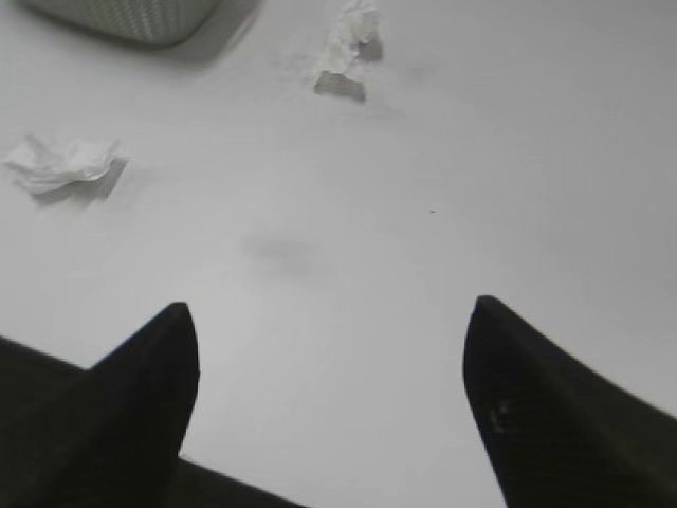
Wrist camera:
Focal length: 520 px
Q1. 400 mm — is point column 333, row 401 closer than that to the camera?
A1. yes

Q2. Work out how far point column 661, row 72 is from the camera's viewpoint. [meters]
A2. Around 0.491 m.

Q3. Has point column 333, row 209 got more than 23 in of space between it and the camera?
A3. no

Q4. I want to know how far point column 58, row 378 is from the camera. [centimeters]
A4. Its depth is about 30.6 cm.

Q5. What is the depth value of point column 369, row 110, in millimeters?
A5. It's 436 mm away.

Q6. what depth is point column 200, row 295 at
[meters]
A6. I'd estimate 0.339 m.

